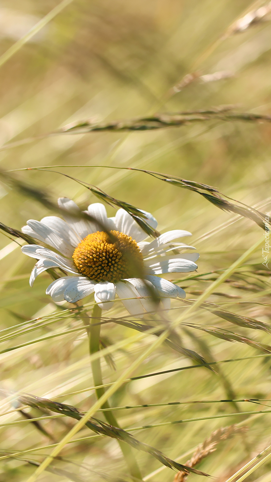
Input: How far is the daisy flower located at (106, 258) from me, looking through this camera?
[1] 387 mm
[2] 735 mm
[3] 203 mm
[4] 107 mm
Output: 4
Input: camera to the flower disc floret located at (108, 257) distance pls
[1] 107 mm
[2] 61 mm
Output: 1
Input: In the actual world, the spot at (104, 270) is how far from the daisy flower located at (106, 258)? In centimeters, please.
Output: 0.4 cm
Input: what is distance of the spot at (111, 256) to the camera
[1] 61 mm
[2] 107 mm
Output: 2
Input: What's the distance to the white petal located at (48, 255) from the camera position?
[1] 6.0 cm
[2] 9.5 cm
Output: 2
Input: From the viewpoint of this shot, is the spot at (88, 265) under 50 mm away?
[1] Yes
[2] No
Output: 2
